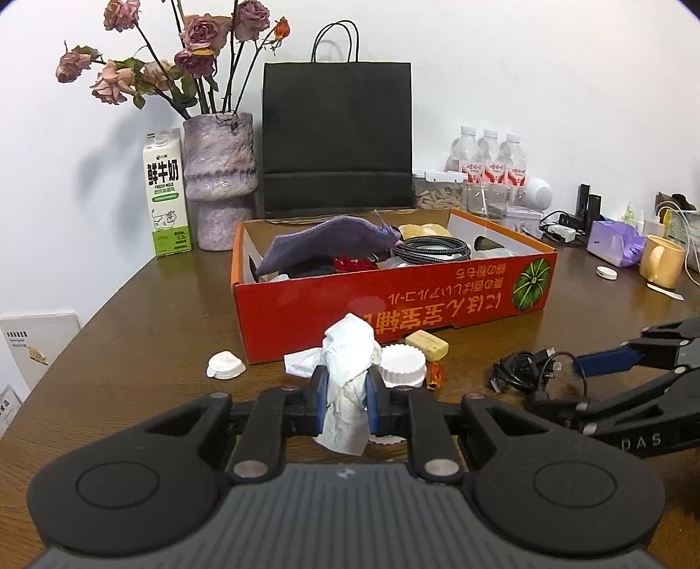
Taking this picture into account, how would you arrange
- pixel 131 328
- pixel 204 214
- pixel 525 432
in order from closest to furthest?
pixel 525 432, pixel 131 328, pixel 204 214

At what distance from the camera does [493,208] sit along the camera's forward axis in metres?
0.597

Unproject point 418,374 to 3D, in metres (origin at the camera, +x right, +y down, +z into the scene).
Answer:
(0.052, 0.059, 0.229)

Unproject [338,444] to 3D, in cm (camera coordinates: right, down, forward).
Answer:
(-0.4, 6.9, 13.7)

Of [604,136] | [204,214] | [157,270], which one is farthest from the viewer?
[604,136]

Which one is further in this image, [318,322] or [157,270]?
[157,270]

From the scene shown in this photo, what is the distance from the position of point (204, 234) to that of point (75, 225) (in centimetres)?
40.8

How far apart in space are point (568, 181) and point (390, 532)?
3.178 feet

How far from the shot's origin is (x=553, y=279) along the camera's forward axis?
0.425 meters

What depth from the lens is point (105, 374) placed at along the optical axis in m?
0.236

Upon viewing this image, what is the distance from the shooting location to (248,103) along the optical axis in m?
0.552

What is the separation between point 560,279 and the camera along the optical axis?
425 mm

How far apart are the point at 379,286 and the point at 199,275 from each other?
0.313 meters

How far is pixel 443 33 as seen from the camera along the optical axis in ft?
1.731

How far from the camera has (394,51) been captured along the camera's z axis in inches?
21.38

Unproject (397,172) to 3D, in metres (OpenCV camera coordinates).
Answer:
(0.087, -0.211, 0.543)

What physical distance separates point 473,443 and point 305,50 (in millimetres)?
700

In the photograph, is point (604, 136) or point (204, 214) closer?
point (204, 214)

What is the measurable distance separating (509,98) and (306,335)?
29.02 inches

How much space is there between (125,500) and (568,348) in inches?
13.58

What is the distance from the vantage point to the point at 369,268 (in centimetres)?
33.8

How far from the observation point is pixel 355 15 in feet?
1.627

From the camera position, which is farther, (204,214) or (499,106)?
(499,106)
